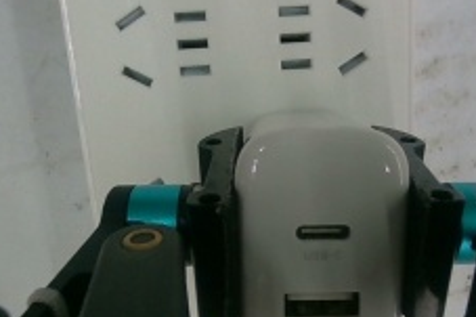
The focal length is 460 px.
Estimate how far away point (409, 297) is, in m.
0.092
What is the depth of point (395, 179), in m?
0.086
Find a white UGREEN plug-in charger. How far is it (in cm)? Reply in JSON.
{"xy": [321, 166], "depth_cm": 8.5}
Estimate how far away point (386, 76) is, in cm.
11.3
